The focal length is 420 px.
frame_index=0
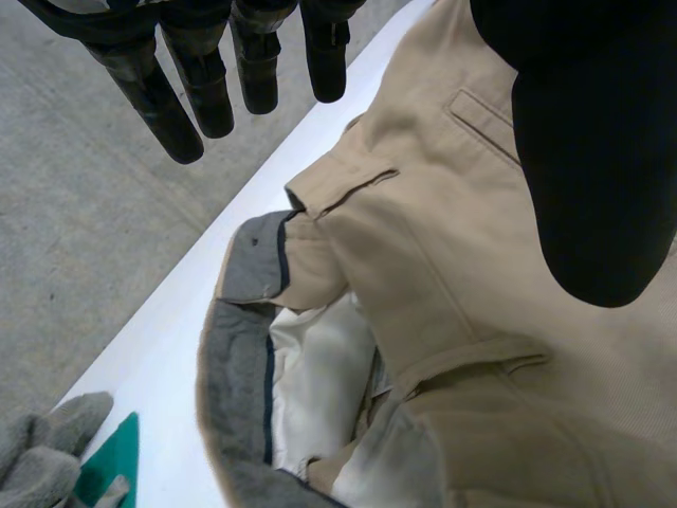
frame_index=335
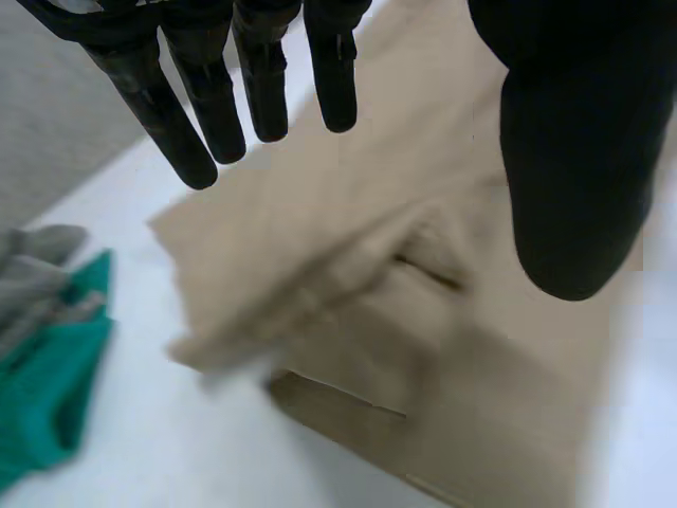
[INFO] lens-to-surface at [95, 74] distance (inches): 23.6
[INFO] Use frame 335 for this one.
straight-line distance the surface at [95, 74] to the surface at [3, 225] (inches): 10.2
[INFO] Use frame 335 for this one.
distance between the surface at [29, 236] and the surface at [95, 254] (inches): 3.0
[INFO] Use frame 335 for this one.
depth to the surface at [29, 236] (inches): 18.7
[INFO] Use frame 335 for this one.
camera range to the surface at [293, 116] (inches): 21.1
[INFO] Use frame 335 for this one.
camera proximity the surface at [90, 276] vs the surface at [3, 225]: surface at [90, 276]
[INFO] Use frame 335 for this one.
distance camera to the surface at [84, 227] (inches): 21.8
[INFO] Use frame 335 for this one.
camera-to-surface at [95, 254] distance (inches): 19.1
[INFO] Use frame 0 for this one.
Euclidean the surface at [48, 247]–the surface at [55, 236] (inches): 0.7
